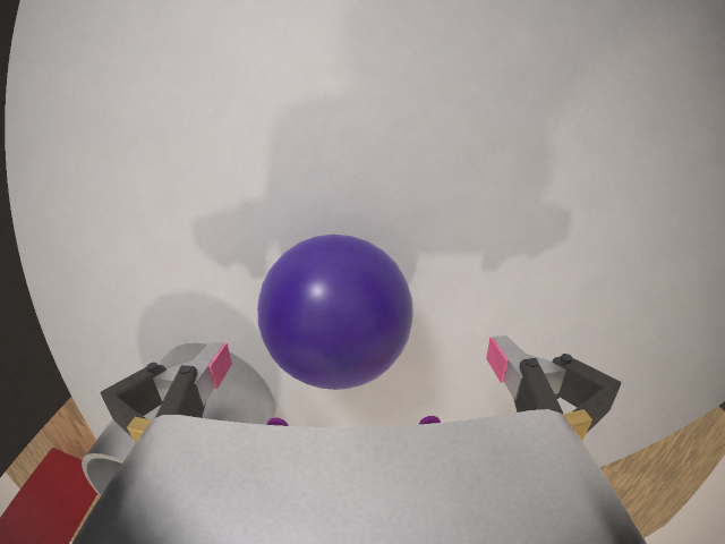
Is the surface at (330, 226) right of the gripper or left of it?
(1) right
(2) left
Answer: 2
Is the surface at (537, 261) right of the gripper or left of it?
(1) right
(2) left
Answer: 1
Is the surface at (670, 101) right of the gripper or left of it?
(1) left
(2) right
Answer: 2
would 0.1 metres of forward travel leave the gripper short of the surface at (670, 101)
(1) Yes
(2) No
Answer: 2
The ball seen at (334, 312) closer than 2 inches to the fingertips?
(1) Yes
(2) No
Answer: 1
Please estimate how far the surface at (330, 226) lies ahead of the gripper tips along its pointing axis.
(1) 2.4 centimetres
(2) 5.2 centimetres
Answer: 2
